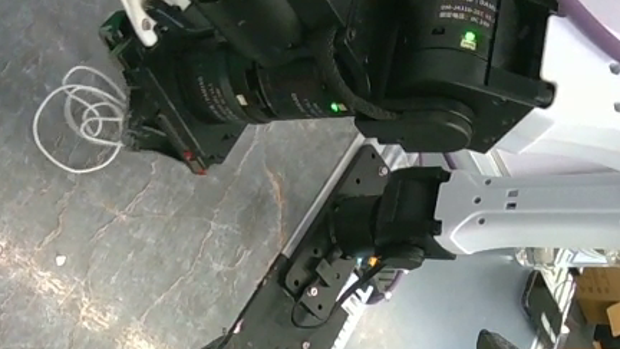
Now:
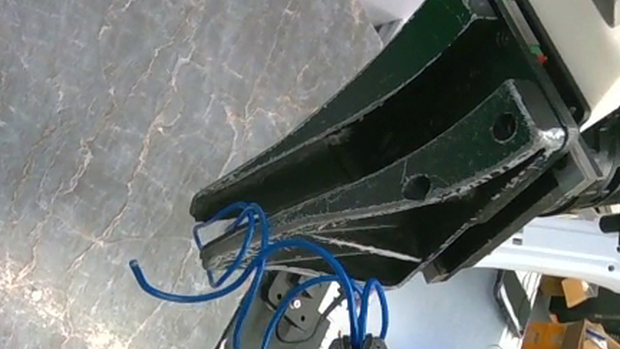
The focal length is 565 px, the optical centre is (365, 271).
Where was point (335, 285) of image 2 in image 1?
[353, 276]
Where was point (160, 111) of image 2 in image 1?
hidden
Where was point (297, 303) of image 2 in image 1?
[314, 291]
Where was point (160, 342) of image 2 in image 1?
[176, 316]
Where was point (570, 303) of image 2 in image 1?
[616, 332]
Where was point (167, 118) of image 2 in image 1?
hidden
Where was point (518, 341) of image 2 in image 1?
out of view
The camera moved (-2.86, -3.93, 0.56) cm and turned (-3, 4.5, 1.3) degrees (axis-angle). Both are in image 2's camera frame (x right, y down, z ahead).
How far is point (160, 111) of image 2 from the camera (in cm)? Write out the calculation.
Match in image 1: hidden, so can't triangulate
Estimated depth ~ 44.5 cm
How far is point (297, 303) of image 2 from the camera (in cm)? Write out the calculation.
Match in image 1: (314, 291)
Lens distortion: small
With the camera's turn undone = (314, 291) rotated by (3, -4.5, -1.3) degrees = (269, 263)
Parallax in y = 263 - 303 = -40 px
Pixels from centre = 263 - 271 = -8 px
Depth = (focal length * move down - pixels from centre * move ahead) / parallax = (565 * (-3.93) - (-8) * 0.56) / (-40) = (-2220.45 - (-4.48)) / (-40) = -2215.97 / (-40) = 55.4 cm
